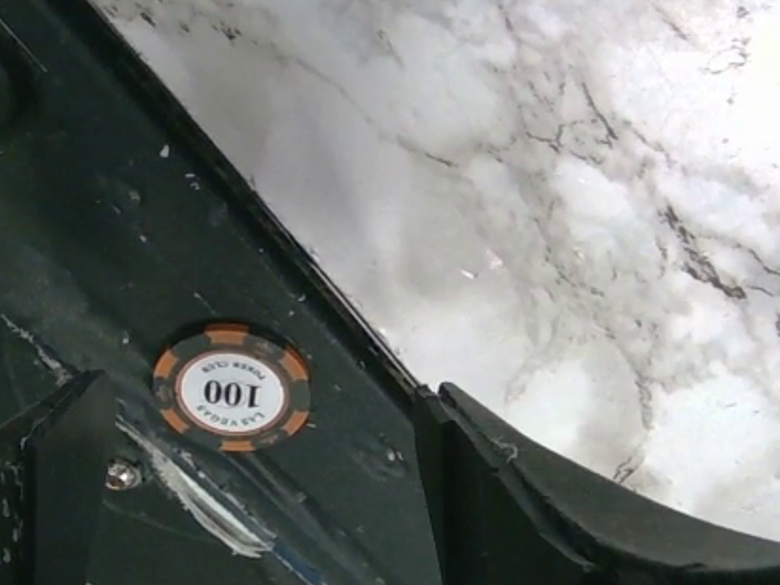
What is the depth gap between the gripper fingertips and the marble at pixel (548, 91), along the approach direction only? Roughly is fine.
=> 4cm from the fingertips.
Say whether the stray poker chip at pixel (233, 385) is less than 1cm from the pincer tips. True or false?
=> False.
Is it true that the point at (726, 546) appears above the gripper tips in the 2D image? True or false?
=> False.
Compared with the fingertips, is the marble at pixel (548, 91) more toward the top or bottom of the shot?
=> The marble at pixel (548, 91) is closer to the top edge than the fingertips.
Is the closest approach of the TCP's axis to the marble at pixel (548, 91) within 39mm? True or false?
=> False.
